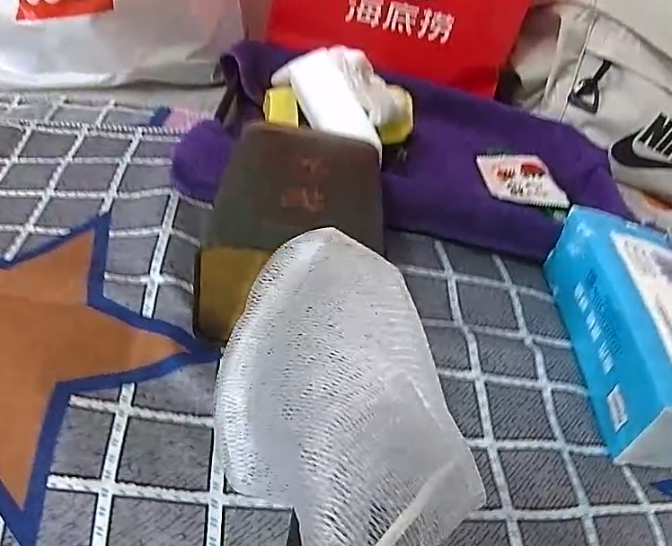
Measure how far the point at 45,397 and the point at 250,525 are from each other. (in millimetres) -> 105
Measure how far the point at 107,474 and the point at 290,312 are from each other. (in millimetres) -> 130
Measure how far the point at 145,110 and the point at 37,243 are from each other. (in millimetres) -> 175
Report the depth value at the point at 290,312. (in millimetres) -> 113
What's the z-distance of the point at 45,397 from the camera? (in millimetres) -> 210
How much distance separates the camera from the point at 250,525? (in millimetres) -> 189
Depth reading at the point at 514,191? (in millimetres) -> 429
Am I right that the point at 145,110 is closer to the camera than the point at 37,243, or not? -> no
